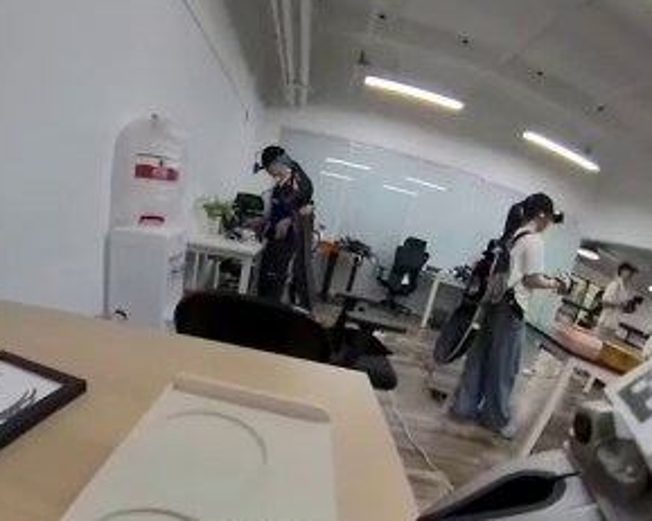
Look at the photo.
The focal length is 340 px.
Find the depth of the spot at pixel (344, 64).

Around 4.95 metres.

From where the camera stands, is the spot at pixel (296, 116) or the spot at pixel (420, 337) closer?

It's the spot at pixel (420, 337).

Tell me the distance from the camera to the spot at pixel (253, 68).

Its depth is about 3.79 metres.

